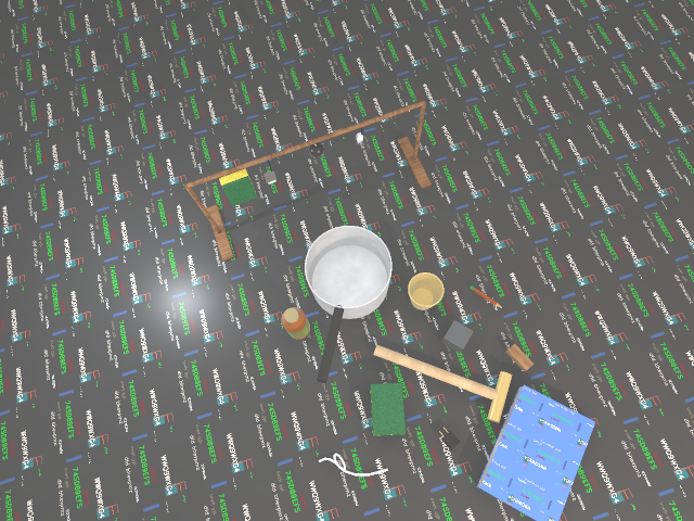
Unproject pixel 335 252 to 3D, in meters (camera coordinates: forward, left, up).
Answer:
(1.263, 0.029, 0.021)

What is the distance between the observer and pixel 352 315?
1.17m

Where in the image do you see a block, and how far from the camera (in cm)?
(519, 357), 114.1 cm

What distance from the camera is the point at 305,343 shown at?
1.19 meters

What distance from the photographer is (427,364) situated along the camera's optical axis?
1144 mm

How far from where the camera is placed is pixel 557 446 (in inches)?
41.71

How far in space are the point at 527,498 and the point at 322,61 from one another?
1257 millimetres

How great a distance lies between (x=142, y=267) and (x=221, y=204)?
0.849 ft

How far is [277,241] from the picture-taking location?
4.214 feet

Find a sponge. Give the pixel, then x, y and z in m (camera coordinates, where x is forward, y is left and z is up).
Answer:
(387,409), at (1.096, -0.090, -0.329)

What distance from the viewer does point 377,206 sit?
1307 millimetres

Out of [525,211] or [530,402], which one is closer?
[530,402]

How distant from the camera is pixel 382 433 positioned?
108.0 cm

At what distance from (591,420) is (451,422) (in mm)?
298

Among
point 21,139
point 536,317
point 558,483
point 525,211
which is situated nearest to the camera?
point 558,483

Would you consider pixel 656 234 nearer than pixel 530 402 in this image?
No

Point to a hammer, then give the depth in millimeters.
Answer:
(454, 380), 1123 millimeters

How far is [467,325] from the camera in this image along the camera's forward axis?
1.19 m

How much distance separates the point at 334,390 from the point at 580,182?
83.4 centimetres

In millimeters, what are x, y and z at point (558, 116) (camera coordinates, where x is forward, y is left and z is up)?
(1379, -589, 399)
